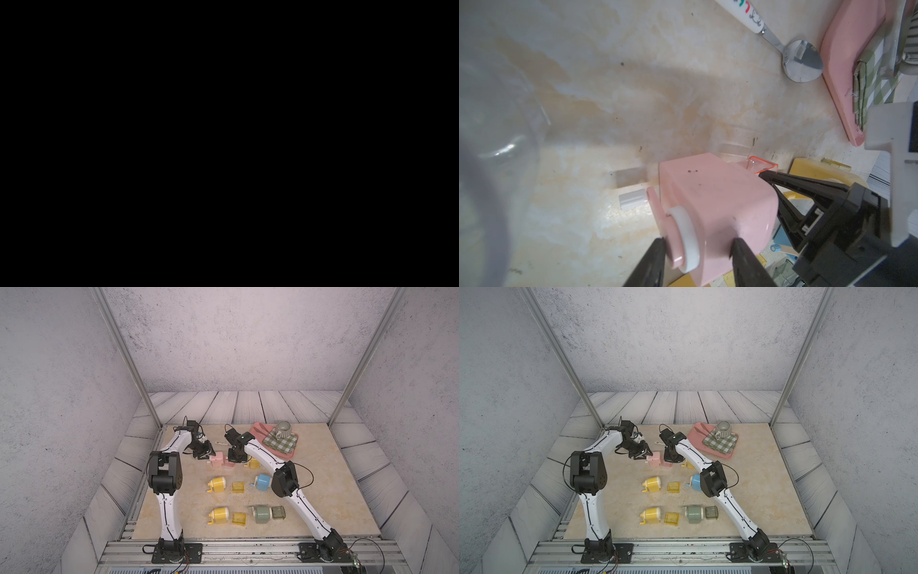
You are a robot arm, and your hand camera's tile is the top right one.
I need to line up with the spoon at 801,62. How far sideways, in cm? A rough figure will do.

12 centimetres right

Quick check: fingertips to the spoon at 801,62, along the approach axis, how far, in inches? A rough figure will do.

roughly 5 inches

